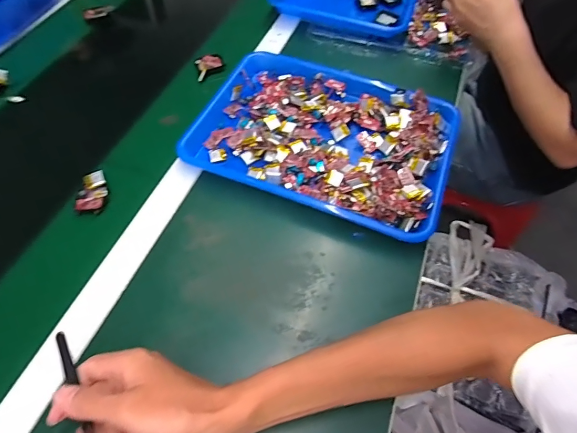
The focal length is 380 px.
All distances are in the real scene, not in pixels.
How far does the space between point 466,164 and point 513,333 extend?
1.681 ft

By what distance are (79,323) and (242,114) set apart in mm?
334

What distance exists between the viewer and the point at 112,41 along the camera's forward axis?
4.863 feet

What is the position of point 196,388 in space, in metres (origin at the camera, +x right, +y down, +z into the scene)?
(-0.070, 0.130, 0.288)

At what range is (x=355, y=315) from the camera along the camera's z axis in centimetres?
40.8

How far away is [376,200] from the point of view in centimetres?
43.8

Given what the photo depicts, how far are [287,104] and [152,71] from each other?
4.502 ft

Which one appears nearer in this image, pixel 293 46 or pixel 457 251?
pixel 293 46

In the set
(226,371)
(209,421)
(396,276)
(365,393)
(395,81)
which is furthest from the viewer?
(395,81)

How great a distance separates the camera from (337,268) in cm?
42.9

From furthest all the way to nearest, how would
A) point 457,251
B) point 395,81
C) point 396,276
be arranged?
point 457,251
point 395,81
point 396,276

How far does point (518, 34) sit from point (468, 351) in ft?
1.509

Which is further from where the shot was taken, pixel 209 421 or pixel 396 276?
pixel 396 276

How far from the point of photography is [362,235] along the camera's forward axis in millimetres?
448

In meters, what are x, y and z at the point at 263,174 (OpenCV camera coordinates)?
(-0.031, -0.053, 0.478)

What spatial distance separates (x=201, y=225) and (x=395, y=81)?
418 mm

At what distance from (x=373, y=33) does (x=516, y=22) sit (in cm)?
21.5

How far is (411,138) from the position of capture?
19.80 inches

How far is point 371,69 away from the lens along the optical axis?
0.659 meters

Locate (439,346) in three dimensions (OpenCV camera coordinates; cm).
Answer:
(12.4, 10.7, 31.7)

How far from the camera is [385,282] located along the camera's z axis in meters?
0.425

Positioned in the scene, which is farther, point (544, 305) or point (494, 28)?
point (544, 305)

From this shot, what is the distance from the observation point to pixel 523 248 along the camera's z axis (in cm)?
157.3
